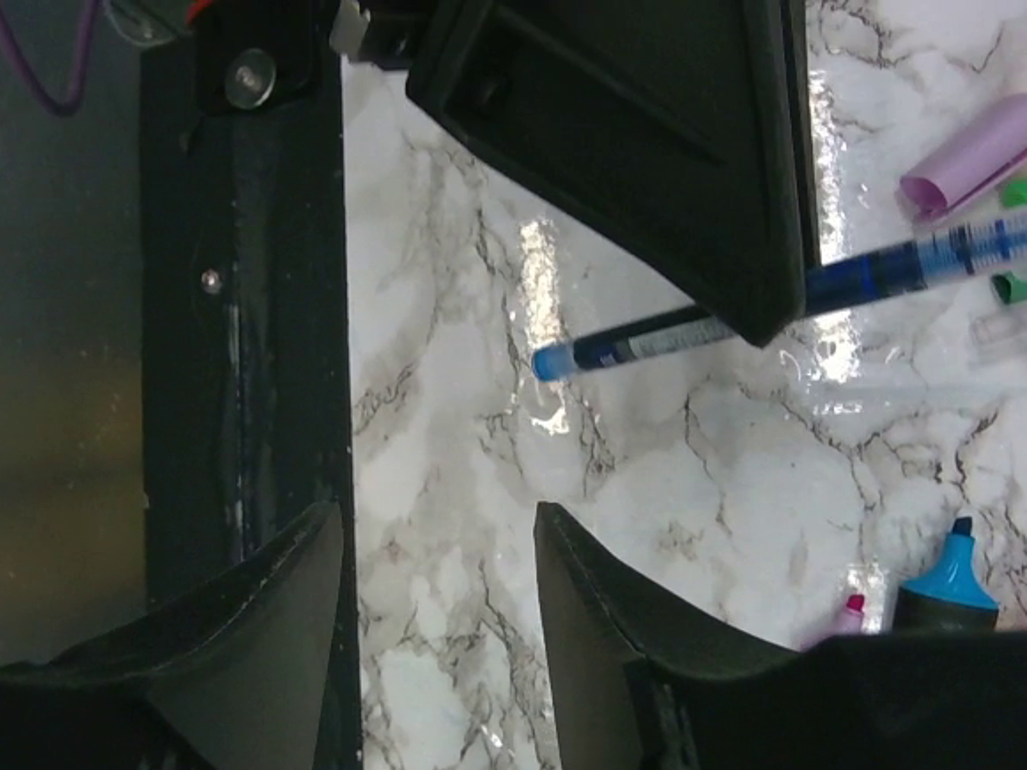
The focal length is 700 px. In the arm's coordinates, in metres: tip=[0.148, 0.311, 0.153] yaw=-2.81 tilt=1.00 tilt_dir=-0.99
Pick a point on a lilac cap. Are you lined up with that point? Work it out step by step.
Lilac cap: pixel (985, 151)
Going straight down, the gripper lands at: (572, 502)
Offset right in the picture ~ 0.138 m
Offset up in the picture ~ 0.109 m
Picture right, in the arm's axes = (cos(yaw), sin(yaw)) = (cos(-2.81), sin(-2.81)) = (-0.946, -0.326)
Picture up, in the arm's axes = (-sin(yaw), cos(yaw)) = (0.326, -0.946)
Move = offset right * picture right + offset up * picture up = 0.138 * (-0.946, -0.326) + 0.109 * (0.326, -0.946) = (-0.095, -0.148) m
New position = tip + move = (0.148, 0.311) + (-0.095, -0.148) = (0.053, 0.163) m
Length of the move = sqrt((-0.095)**2 + (-0.148)**2) = 0.176 m
Lined up (within 0.02 m)? 0.176 >= 0.02, so no
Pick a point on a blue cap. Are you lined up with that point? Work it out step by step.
Blue cap: pixel (553, 363)
Going straight down, the gripper lands at: (572, 502)
Offset right in the picture ~ 0.019 m, ignoring height (the point only appears left of the landing spot because of the viewpoint)
Offset up in the picture ~ 0.037 m
Picture right, in the arm's axes = (cos(yaw), sin(yaw)) = (cos(-2.81), sin(-2.81)) = (-0.946, -0.326)
Picture up, in the arm's axes = (-sin(yaw), cos(yaw)) = (0.326, -0.946)
Move = offset right * picture right + offset up * picture up = 0.019 * (-0.946, -0.326) + 0.037 * (0.326, -0.946) = (-0.006, -0.041) m
New position = tip + move = (0.148, 0.311) + (-0.006, -0.041) = (0.142, 0.270) m
Length of the move = sqrt((-0.006)**2 + (-0.041)**2) = 0.041 m
Lined up (within 0.02 m)? 0.041 >= 0.02, so no
